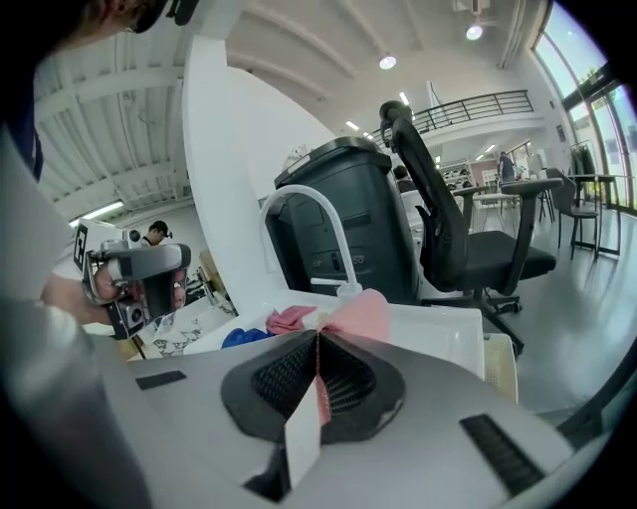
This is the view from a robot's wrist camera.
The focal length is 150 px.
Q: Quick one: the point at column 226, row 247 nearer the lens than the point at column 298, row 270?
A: Yes.
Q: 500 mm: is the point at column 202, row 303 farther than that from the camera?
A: Yes.
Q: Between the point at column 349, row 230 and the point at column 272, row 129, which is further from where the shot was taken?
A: Ranking the point at column 272, row 129 and the point at column 349, row 230 by depth, the farther comes out as the point at column 272, row 129.
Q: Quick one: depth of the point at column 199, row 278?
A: The point at column 199, row 278 has a depth from the camera of 1629 mm.
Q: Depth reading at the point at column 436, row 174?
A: The point at column 436, row 174 is at a depth of 371 mm.
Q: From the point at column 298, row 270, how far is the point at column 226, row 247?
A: The distance separating the point at column 298, row 270 and the point at column 226, row 247 is roughly 571 mm.
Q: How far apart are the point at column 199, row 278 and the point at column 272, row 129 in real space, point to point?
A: The 3D distance between the point at column 199, row 278 and the point at column 272, row 129 comes to 2176 mm.
